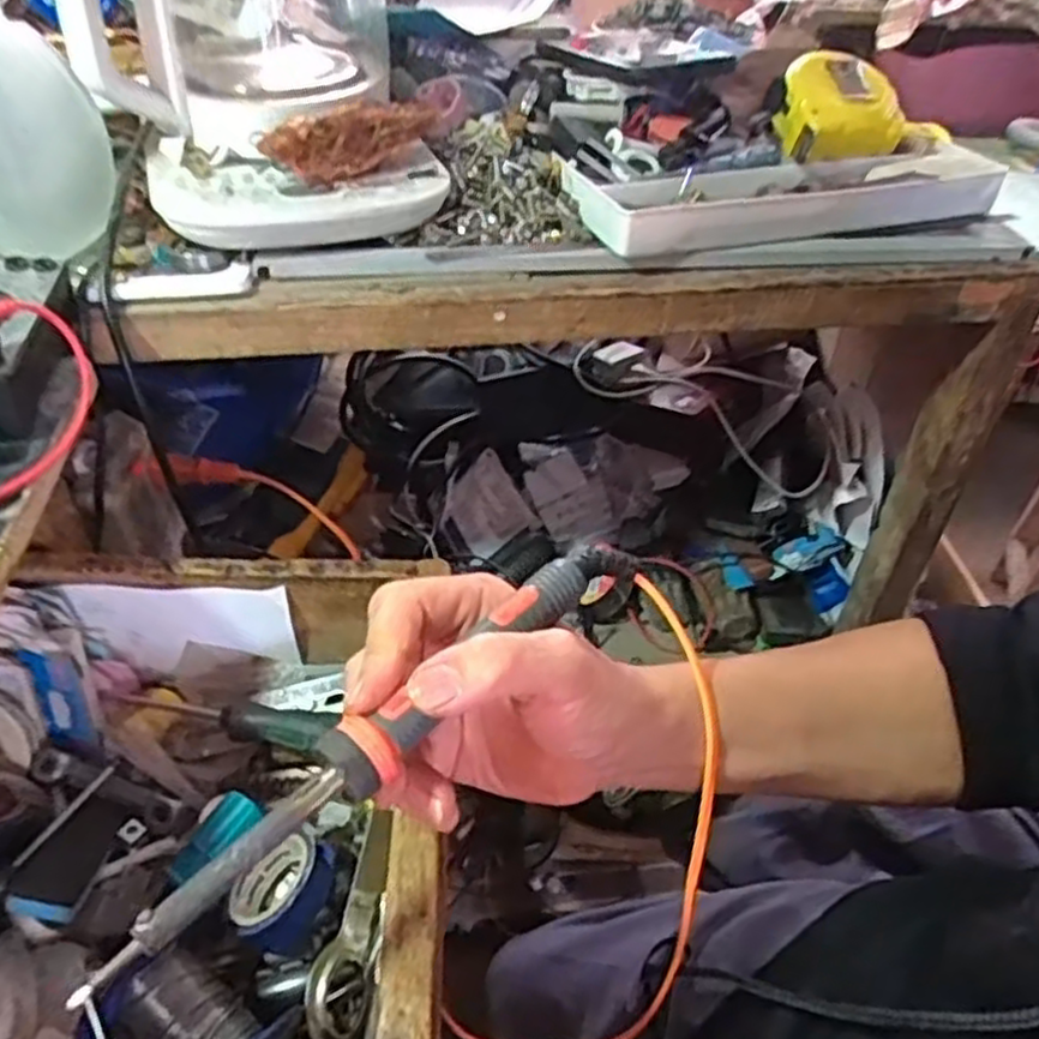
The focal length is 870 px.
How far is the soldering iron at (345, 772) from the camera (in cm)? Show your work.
Opposite edges: (131, 930), (635, 566)
True span across the view ~ 21.7 cm
Apparent span = sqrt((635 - 131)**2 + (930 - 566)**2) = 622 px
Distance = focal length * true span / apparent span = 870 * 21.7 / 622 = 30.4 cm
